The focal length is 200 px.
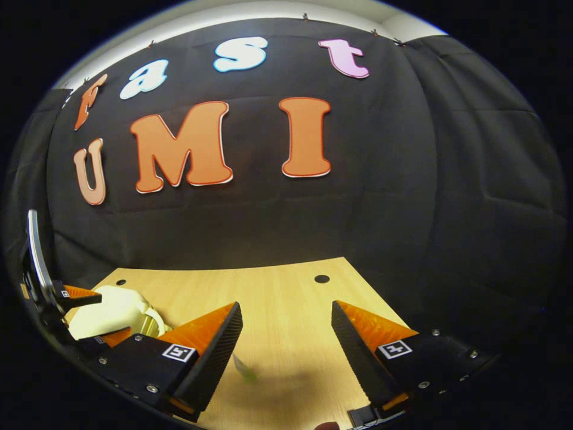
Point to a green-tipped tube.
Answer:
(243, 367)

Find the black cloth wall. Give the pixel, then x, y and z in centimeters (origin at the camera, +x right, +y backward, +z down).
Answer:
[280, 227], at (-2.2, -69.0, 5.0)

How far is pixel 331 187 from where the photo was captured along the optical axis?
26.17 inches

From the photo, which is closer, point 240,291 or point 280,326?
point 280,326

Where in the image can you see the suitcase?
(110, 310)

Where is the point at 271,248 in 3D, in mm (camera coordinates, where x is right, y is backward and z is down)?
(-55, -720, 145)

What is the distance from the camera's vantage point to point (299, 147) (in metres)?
0.596

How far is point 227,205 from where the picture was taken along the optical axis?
0.631m

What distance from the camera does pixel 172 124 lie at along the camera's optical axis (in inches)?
19.27

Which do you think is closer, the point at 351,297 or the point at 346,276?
the point at 351,297

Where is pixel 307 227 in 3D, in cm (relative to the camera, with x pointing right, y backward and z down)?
(7.9, -70.8, 5.1)

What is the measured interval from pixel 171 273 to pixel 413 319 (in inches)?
46.05

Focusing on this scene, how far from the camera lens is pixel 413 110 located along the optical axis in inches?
20.55

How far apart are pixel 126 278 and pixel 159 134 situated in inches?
27.80

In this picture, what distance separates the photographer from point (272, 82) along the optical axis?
49.8cm

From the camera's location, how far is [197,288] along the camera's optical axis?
583mm

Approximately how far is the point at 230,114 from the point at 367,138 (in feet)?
1.608

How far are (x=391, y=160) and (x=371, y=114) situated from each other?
0.721ft

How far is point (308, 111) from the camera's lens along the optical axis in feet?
1.818

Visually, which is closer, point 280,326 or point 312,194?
point 280,326
